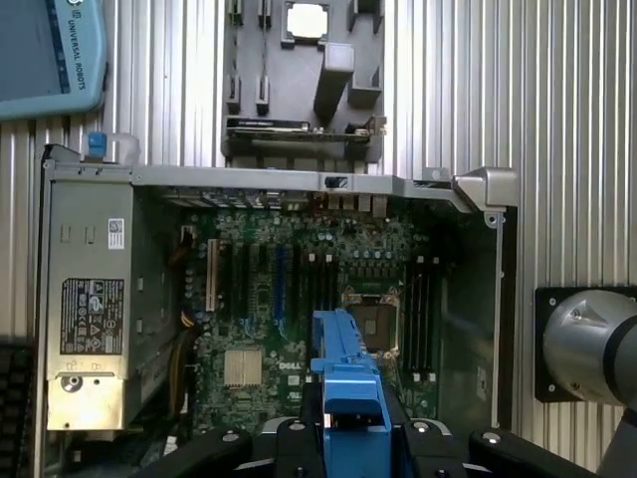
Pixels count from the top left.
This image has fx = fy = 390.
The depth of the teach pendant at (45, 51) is 45 cm.
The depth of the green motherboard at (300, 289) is 49 cm.
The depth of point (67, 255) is 33 cm.
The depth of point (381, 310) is 50 cm.
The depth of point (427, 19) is 52 cm.
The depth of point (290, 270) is 49 cm.
